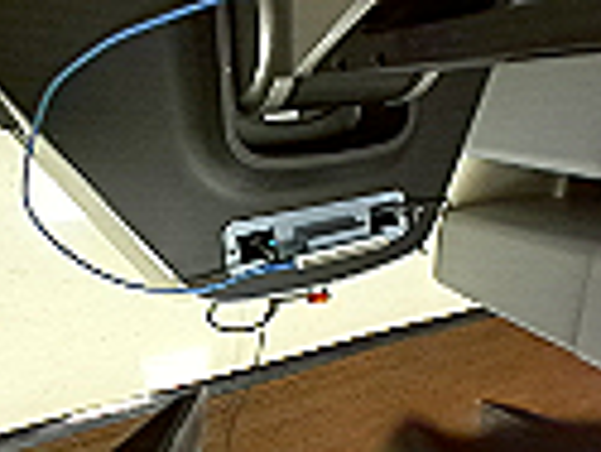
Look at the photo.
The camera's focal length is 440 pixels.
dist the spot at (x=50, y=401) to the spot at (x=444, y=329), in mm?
Around 911mm, point to point.
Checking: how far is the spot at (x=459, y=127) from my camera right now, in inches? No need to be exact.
Maybe 21in.
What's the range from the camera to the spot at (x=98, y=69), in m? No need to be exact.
The spot at (x=98, y=69) sits about 0.33m away.
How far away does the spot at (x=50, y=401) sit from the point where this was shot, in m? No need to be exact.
0.68m or so.
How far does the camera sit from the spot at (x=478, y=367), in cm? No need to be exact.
Maybe 128cm.
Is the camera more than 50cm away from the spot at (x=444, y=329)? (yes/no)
yes
